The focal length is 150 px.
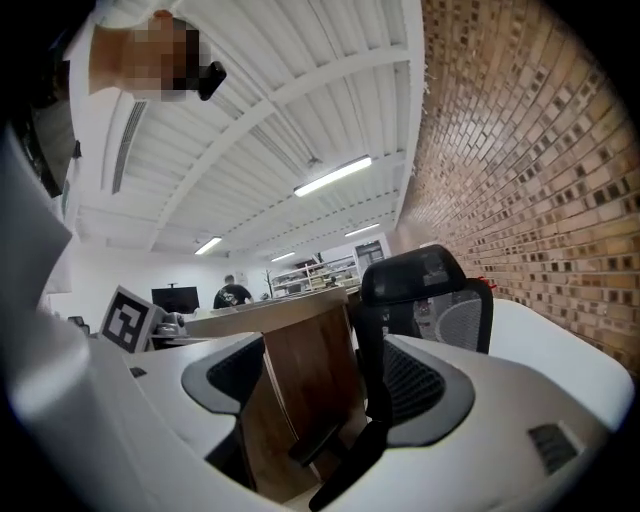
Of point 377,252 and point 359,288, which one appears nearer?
point 359,288

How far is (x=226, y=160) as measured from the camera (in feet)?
5.32

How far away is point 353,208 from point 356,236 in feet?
4.66

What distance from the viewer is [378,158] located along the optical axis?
231.3cm

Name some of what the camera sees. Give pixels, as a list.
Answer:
- chair armrest (318,440)

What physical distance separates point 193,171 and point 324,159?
190.9cm

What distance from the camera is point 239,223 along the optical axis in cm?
341.3

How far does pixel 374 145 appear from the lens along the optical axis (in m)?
1.99

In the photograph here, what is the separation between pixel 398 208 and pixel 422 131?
115.68 inches

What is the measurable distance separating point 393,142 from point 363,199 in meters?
1.82

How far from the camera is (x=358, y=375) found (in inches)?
21.95

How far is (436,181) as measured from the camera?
143.8cm

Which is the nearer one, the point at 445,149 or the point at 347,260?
the point at 445,149

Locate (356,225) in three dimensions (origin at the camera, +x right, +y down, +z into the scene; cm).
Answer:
(118.9, -116.8, 530.2)

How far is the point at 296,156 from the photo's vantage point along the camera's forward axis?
1.95 metres

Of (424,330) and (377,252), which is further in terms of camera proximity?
(377,252)

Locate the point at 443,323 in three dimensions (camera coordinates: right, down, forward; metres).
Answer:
(0.396, 0.217, 0.397)

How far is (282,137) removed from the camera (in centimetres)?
157.0
